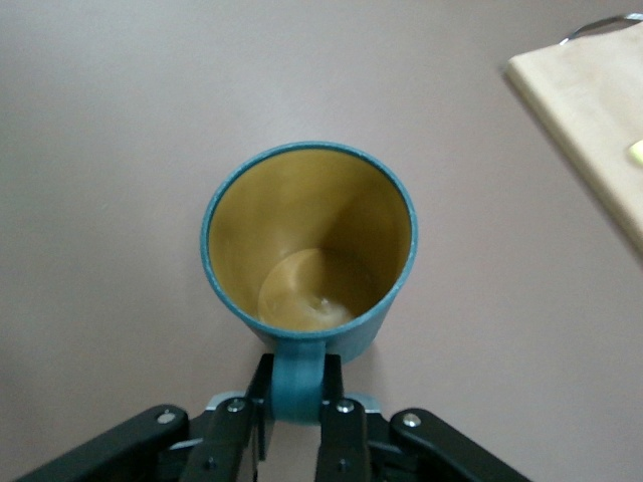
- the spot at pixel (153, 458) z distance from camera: 10.2 centimetres.
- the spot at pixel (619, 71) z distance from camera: 34.3 centimetres.
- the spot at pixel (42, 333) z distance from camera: 25.5 centimetres.
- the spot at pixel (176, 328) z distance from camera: 25.9 centimetres.
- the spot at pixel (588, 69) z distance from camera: 34.3 centimetres.
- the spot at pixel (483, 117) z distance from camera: 33.7 centimetres.
